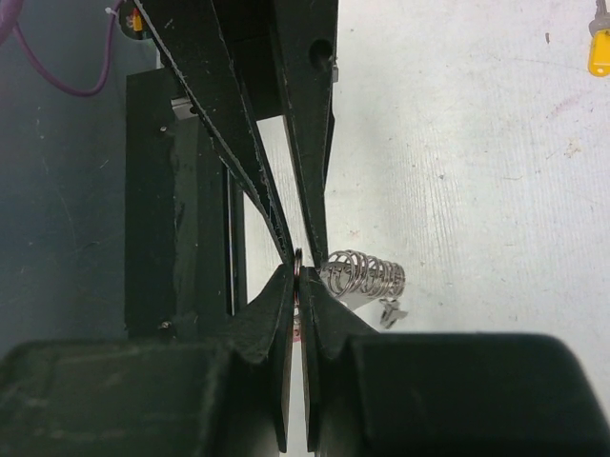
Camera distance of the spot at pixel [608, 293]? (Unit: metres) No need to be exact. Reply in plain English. Close to 0.35 metres.
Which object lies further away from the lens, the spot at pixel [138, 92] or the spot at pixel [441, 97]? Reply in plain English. The spot at pixel [138, 92], by depth.
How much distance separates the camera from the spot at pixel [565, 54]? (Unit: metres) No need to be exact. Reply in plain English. Approximately 0.39 metres.
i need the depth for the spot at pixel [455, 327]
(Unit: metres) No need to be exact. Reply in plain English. About 0.37 metres.
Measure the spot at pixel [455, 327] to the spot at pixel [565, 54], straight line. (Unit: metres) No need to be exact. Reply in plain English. Roughly 0.31 metres.
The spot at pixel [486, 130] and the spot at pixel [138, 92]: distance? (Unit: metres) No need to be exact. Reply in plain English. approx 0.43 metres
